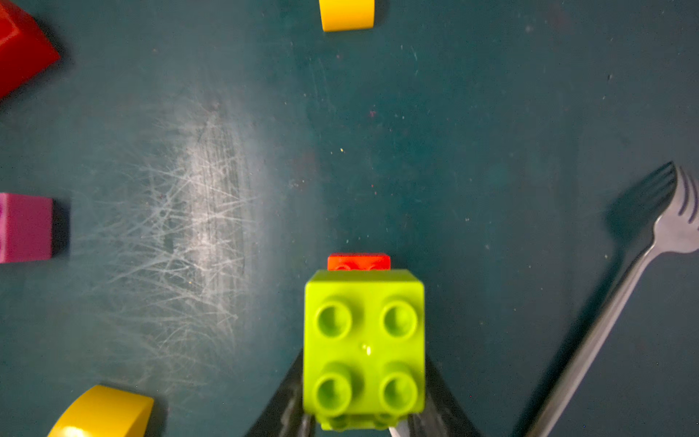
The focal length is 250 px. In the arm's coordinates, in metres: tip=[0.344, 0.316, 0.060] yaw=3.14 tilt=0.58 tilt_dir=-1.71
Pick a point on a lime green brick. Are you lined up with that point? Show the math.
Lime green brick: pixel (363, 341)
Spot straight below the gripper: (356, 354)
Offset right in the picture ≈ -0.001 m
Offset up in the picture ≈ 0.016 m
Picture right, in the arm's axes = (cos(yaw), sin(yaw)) = (cos(3.14), sin(3.14)) = (-1.000, 0.002)
Picture up, in the arm's axes = (-sin(yaw), cos(yaw)) = (-0.002, -1.000)
Move = offset right · picture right + offset up · picture up = -0.001 · (-1.000, 0.002) + 0.016 · (-0.002, -1.000) = (0.001, -0.016) m
New position = tip + move = (0.344, 0.316) + (0.001, -0.016) = (0.345, 0.300) m
Length of the move = √(0.001² + (-0.016)²) = 0.016 m
Lined up (within 0.02 m)? 0.016 < 0.02, so yes
